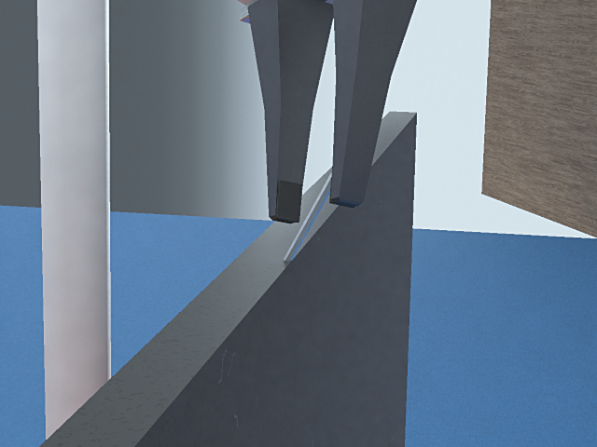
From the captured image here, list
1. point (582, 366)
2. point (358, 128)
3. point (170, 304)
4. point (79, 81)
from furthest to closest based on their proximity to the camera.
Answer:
point (170, 304) > point (582, 366) > point (79, 81) > point (358, 128)

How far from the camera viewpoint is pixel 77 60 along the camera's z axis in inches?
27.81

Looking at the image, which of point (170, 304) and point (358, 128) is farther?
point (170, 304)

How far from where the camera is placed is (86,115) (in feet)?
2.35

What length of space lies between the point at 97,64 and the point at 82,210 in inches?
3.41

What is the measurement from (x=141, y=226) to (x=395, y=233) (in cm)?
445.3

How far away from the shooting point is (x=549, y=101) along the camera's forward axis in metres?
5.42

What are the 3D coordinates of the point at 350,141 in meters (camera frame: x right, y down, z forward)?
(0.017, -0.027, 0.405)

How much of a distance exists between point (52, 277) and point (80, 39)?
144 millimetres

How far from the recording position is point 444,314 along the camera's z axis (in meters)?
3.95

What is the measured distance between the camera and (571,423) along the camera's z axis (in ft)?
9.91

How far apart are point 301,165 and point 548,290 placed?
154.71 inches

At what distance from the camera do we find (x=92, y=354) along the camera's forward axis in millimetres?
750

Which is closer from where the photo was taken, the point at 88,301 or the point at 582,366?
the point at 88,301

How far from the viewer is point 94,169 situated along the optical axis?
28.58 inches

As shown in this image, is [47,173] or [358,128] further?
[47,173]

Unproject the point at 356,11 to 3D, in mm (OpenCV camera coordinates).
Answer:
(19, -70, 406)

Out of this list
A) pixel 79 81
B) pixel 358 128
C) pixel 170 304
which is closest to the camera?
pixel 358 128

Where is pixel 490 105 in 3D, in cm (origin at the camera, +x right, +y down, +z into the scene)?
(92.7, -57.1, 595.2)

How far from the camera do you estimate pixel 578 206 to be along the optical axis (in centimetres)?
524.4

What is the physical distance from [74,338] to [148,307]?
10.661 feet

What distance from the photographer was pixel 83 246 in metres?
0.73

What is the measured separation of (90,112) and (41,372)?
2.72 m
